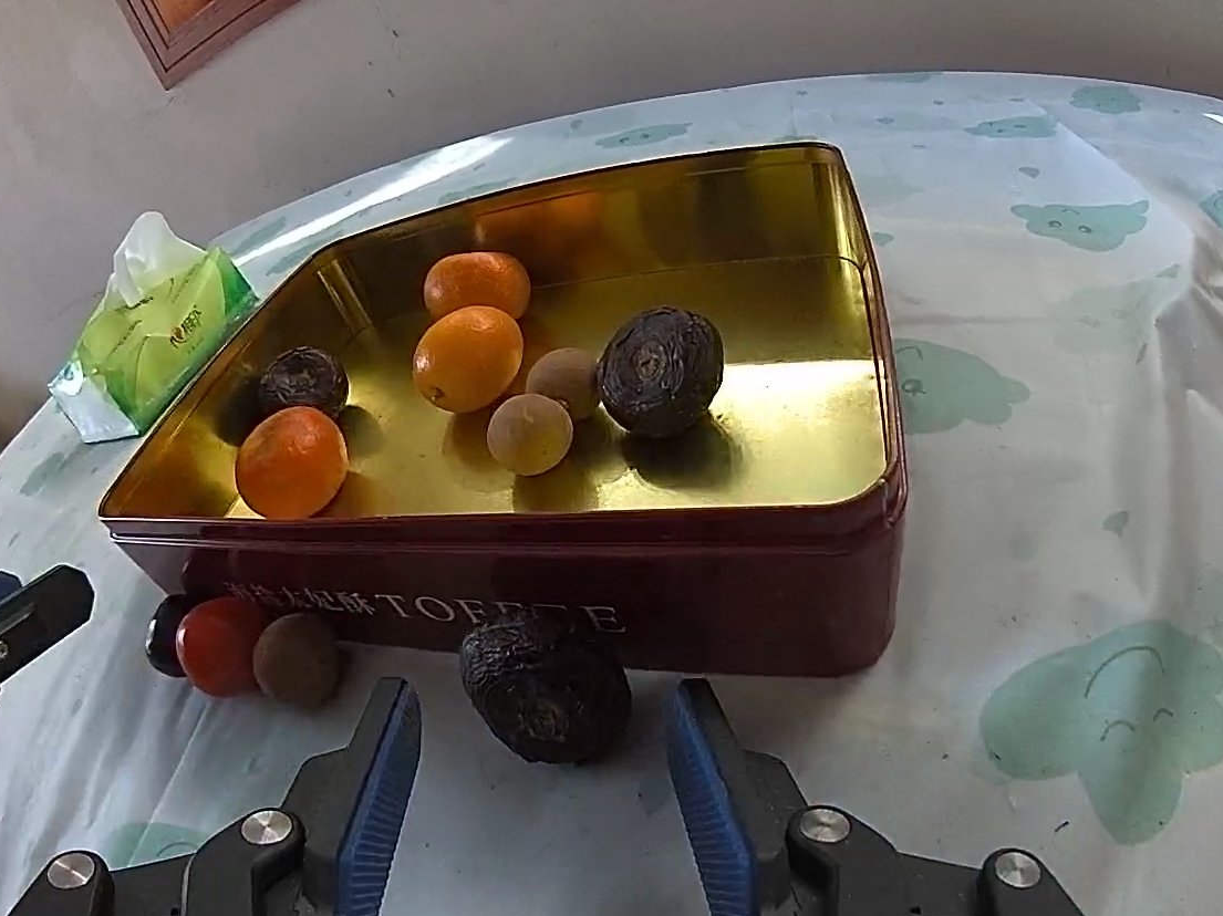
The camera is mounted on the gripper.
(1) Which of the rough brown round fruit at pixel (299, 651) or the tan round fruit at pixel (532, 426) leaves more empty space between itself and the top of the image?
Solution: The rough brown round fruit.
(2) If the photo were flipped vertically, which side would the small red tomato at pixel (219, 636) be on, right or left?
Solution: Left.
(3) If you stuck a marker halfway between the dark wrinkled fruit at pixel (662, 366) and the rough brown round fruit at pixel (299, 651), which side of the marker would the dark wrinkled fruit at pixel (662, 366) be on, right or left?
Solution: Right.
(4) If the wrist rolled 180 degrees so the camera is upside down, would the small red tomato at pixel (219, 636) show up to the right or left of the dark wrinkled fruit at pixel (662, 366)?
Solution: Right.
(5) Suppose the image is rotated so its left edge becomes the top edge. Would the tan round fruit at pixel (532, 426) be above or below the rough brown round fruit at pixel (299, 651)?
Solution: Below.
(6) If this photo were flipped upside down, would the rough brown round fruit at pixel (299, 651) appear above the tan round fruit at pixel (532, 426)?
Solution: Yes.
